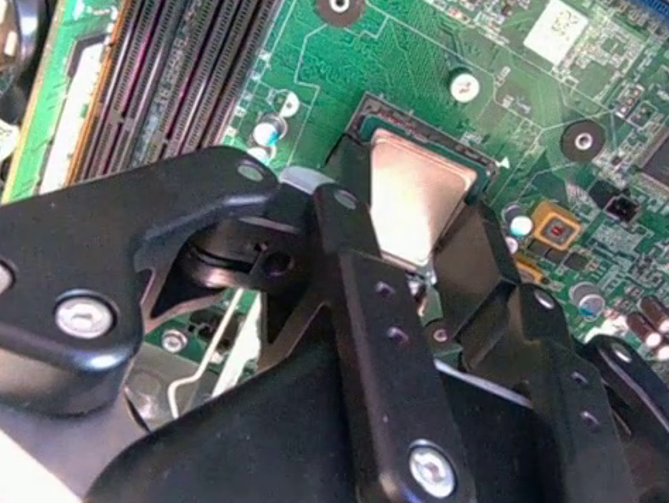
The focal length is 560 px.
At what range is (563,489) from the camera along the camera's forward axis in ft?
0.235

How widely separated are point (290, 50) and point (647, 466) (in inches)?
4.88

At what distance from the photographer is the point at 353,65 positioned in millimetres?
145

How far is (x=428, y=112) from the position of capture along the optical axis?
0.150 meters

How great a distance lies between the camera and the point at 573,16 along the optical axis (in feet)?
0.443

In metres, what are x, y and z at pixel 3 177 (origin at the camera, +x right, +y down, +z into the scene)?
(-0.093, -0.021, 0.162)

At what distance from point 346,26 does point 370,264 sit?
0.076m

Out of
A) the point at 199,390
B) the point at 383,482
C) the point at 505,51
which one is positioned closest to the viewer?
the point at 383,482

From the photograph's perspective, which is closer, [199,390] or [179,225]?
[179,225]

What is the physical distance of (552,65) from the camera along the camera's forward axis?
142 mm

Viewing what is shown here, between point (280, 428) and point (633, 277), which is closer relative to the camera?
point (280, 428)

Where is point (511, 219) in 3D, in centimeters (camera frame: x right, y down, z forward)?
(5.1, -0.9, 15.9)

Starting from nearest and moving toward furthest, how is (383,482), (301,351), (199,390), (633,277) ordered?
(383,482)
(301,351)
(633,277)
(199,390)

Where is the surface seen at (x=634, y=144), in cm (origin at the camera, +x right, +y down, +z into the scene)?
(8.4, -3.0, 15.0)

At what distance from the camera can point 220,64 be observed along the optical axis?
5.63 inches

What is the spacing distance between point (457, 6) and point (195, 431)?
4.67 inches

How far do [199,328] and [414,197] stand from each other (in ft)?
0.279

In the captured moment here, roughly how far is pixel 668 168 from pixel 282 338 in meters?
0.122

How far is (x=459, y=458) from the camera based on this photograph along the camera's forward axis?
0.067 metres

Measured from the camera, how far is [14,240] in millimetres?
72

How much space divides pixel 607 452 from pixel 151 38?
134mm

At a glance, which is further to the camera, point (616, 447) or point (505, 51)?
point (505, 51)

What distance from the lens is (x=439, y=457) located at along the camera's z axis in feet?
0.218
